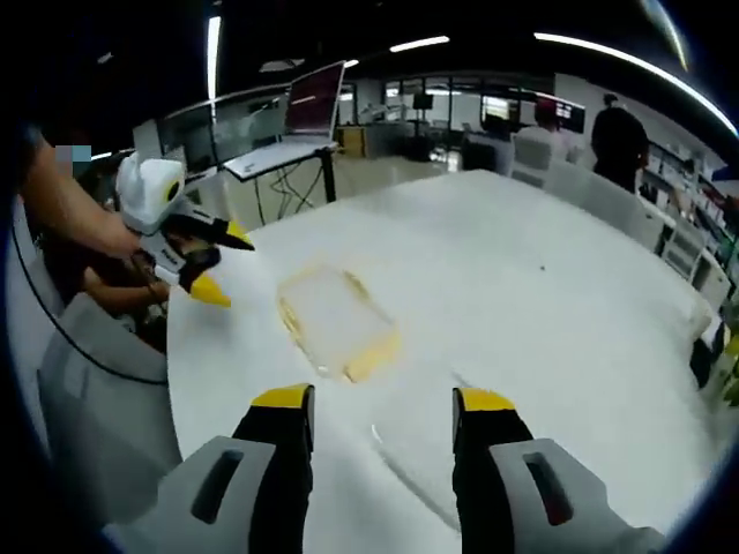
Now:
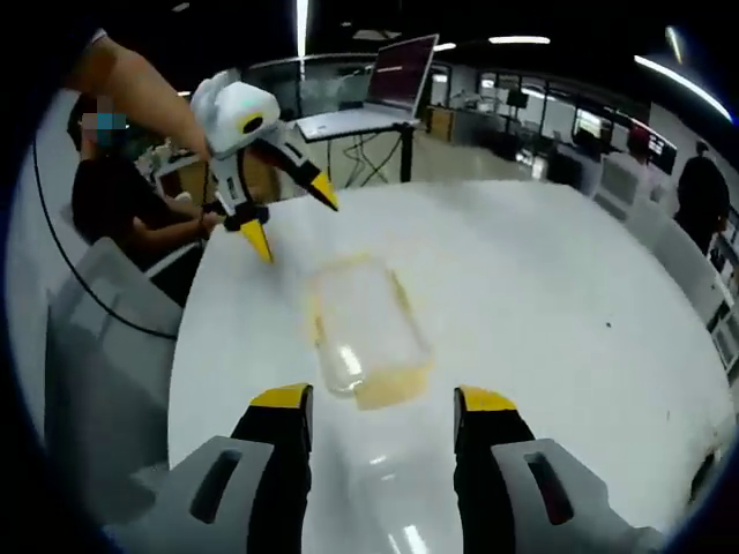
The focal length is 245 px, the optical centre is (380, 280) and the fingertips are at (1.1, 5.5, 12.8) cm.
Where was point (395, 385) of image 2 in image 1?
[371, 356]
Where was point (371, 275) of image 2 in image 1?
[328, 278]
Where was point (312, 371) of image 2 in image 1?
[300, 364]
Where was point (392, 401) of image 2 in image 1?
[372, 369]
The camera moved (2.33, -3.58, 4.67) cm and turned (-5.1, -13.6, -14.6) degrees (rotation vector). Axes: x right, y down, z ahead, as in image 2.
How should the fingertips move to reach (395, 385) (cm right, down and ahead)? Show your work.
In image 1: (371, 356)
Lens distortion: too large to triangulate
Depth ~ 20.7 cm
Right of the camera ~ 1.3 cm
Down from the camera ~ 9.5 cm
From the fingertips = (right, down, depth) - fingertips = (1.3, 9.5, 20.7) - (1.1, 5.5, 12.8) = (0.2, 4.0, 7.9) cm
Would closing now pinch that exact spot? no
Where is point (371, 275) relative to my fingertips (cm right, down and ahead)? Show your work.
In image 1: (328, 278)
Lens distortion: small
With the camera's turn undone = (328, 278) rotated by (5.1, 13.6, 14.6) degrees = (391, 251)
Disparity in y = 251 - 275 = -24 px
Pixels from centre = 251 - 280 = -29 px
Depth = (focal length * move down - pixels from centre * move ahead) / disparity = (245 * (-3.58) - (-29) * 4.67) / (-24) = (-877.1 - (-135.43)) / (-24) = -741.67 / (-24) = 30.9 cm
Right of the camera = (x - centre x) * depth / focal length = (371 - 380) * 30.9 / 245 = -1.1 cm
Down from the camera = (y - centre y) * depth / focal length = (275 - 280) * 30.9 / 245 = -0.6 cm
From the fingertips = (right, down, depth) - fingertips = (-1.1, -0.6, 30.9) - (1.1, 5.5, 12.8) = (-2.2, -6.1, 18.1) cm
Would closing now pinch that exact spot? no
